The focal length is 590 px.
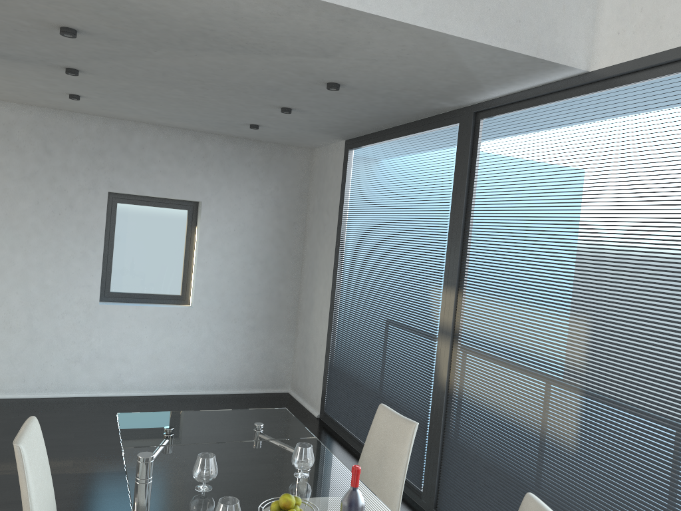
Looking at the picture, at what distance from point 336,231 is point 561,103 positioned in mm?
2903

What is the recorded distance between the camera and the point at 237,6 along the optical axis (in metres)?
2.50

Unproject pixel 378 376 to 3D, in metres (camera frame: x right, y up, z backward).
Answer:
(0.31, -0.97, -4.71)

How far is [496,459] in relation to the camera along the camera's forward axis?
335cm

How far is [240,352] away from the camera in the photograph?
632 cm

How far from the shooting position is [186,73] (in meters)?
3.70

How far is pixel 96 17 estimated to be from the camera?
2.80 meters

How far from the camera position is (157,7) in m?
2.59

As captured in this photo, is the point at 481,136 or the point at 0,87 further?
the point at 0,87

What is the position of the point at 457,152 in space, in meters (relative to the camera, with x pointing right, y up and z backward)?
(0.78, 0.69, -3.92)

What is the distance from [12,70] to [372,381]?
3.48m

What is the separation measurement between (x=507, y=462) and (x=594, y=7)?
241cm

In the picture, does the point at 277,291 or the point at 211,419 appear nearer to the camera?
the point at 211,419

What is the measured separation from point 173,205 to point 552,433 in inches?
176

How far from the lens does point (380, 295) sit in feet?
15.6

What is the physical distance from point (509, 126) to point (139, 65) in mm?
2264

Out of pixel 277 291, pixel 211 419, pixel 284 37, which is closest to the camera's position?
pixel 284 37

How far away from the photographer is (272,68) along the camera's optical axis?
3390mm

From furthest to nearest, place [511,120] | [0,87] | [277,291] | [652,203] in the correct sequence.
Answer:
[277,291] > [0,87] > [511,120] > [652,203]

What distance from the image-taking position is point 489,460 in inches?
133

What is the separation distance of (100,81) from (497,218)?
2.88 m

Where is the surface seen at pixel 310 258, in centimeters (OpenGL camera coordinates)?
(-32, -3, -630)
